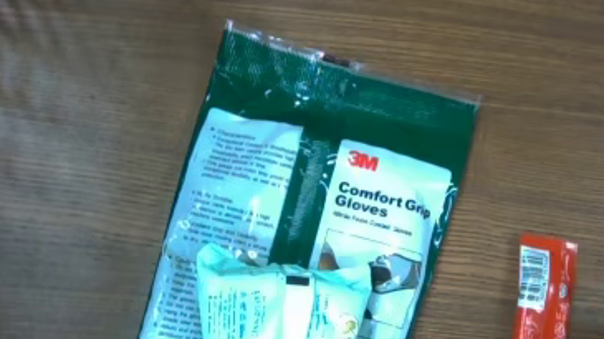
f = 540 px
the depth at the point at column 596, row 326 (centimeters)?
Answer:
roughly 26.6 centimeters
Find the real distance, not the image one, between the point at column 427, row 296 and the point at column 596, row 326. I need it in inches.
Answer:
roughly 3.8 inches
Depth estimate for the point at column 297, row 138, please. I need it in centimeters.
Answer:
roughly 27.9 centimeters
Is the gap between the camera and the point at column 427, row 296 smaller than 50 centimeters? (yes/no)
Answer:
yes
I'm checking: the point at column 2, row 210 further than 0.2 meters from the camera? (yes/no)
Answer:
yes
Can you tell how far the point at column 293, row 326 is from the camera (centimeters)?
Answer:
roughly 23.6 centimeters
